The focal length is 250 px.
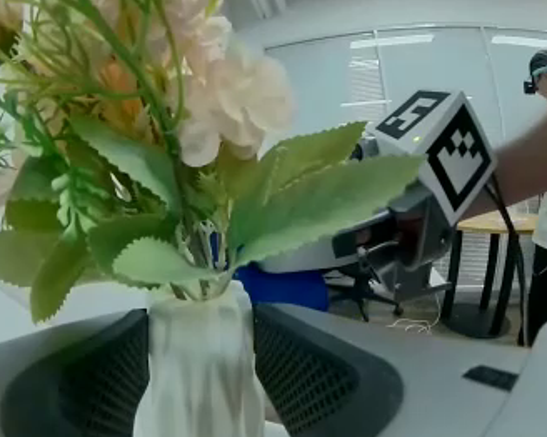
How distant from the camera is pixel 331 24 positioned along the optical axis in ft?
6.522

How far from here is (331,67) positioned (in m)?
2.099

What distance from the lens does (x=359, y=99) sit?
2.121 meters

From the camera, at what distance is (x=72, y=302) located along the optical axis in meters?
0.710

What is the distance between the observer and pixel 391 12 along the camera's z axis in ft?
6.150

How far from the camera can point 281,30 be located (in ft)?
6.770

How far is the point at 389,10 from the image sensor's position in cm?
187.2
